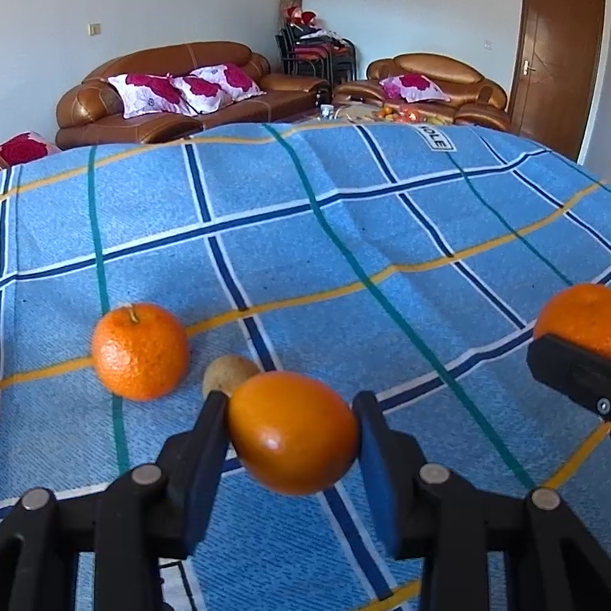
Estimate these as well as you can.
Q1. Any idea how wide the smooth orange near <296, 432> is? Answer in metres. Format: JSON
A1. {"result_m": 0.035}

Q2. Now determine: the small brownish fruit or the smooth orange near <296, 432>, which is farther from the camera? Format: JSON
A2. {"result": "small brownish fruit"}

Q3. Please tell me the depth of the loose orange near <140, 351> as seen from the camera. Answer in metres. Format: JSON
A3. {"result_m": 0.152}

